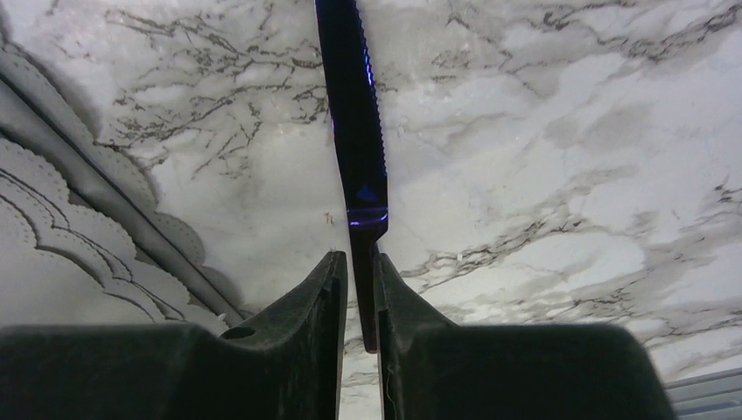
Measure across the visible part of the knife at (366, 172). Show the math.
True span ≈ 1.8 cm
Edges: (341, 176), (385, 170)
Apparent span = √((385 − 341)² + (176 − 170)²) = 44 px
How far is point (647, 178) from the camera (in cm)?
17.4
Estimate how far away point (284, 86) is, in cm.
14.0
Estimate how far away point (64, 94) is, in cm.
13.7
